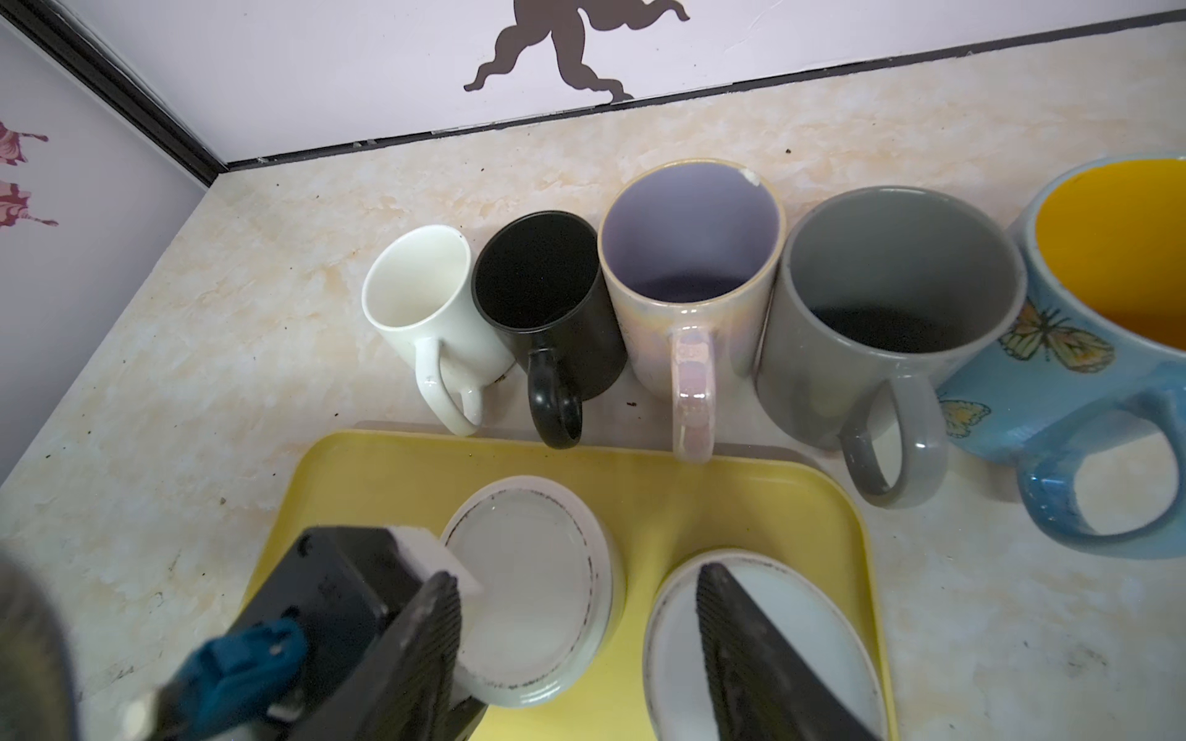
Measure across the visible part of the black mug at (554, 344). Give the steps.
True span ≈ 13.4 cm
Edges: (522, 216), (578, 440)
Span in pixels = √((578 − 522)² + (440 − 216)²) = 231 px
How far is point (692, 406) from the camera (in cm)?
18.0
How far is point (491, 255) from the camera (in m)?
0.260
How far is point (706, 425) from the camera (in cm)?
18.2
